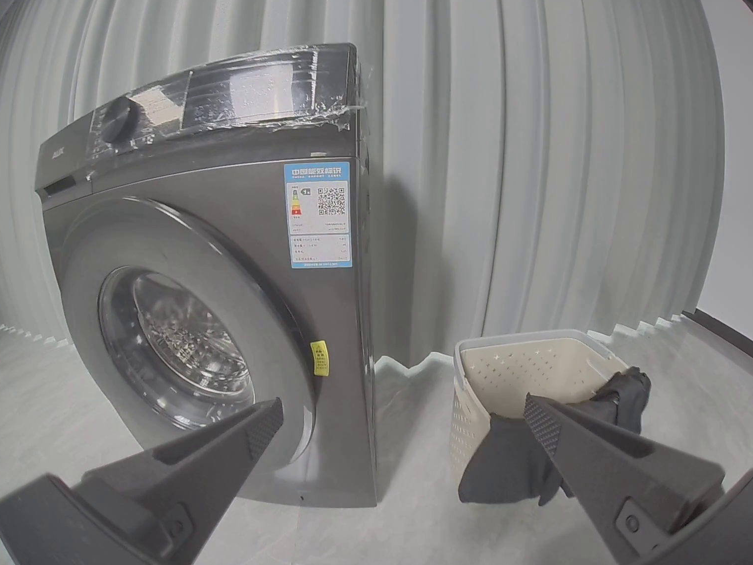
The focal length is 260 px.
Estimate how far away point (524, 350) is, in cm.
60.4
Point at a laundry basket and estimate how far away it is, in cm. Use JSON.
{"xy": [565, 366], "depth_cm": 61.4}
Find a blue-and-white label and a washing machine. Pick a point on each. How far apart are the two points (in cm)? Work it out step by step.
Blue-and-white label: at (317, 189), depth ~ 24.7 cm
Washing machine: at (204, 204), depth ~ 23.9 cm
Gap across the image ~ 13.2 cm
Depth gap = 24.7 - 23.9 = 0.8 cm
Distance = sqrt(gap across the image**2 + depth gap**2) = sqrt(13.2**2 + 0.8**2) = 13.2 cm
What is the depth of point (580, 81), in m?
0.691
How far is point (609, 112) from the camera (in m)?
0.747
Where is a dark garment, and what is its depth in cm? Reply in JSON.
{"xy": [509, 469], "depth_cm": 35.8}
